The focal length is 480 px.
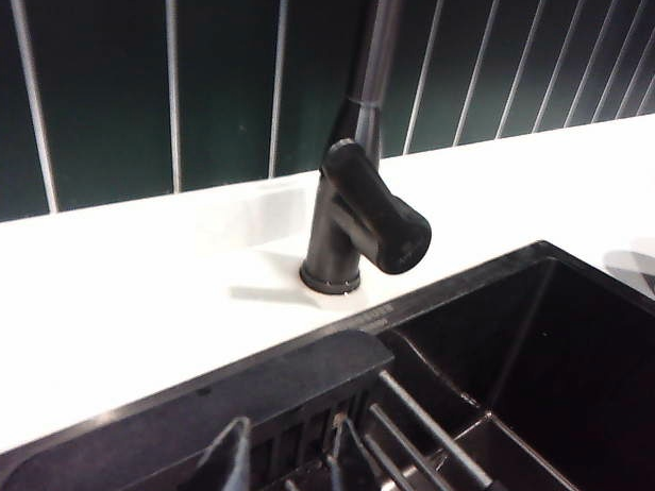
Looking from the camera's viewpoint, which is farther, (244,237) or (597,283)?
(597,283)

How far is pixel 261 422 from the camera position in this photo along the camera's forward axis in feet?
0.84

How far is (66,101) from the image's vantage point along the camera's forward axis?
0.28 meters

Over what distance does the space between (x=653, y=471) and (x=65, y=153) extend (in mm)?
523

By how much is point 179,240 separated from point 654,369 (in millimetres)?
402

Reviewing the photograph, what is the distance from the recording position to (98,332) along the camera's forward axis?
303 millimetres

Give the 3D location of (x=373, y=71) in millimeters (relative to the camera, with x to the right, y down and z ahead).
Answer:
(28, -104, 287)

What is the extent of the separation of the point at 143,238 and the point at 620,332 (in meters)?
0.40

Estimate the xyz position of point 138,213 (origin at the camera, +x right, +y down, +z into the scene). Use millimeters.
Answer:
(-126, -22, 328)

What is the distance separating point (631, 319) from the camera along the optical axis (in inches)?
16.11

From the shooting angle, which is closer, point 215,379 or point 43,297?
point 215,379

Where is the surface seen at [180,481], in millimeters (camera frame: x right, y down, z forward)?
(-72, 116, 239)

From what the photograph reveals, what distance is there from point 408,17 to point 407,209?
19.9 cm

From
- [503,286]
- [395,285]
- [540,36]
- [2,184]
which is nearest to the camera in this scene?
[2,184]

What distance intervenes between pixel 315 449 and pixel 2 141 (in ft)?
0.84

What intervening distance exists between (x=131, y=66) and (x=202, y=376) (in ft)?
0.61

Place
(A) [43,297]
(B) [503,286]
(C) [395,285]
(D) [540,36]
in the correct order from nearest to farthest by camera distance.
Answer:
(A) [43,297] → (C) [395,285] → (B) [503,286] → (D) [540,36]

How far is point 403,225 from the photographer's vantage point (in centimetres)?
27.9

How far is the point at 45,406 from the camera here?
254 mm

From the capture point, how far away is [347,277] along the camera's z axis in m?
0.36

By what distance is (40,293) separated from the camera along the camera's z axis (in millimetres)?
317

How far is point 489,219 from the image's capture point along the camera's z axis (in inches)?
20.06

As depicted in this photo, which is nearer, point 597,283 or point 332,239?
point 332,239
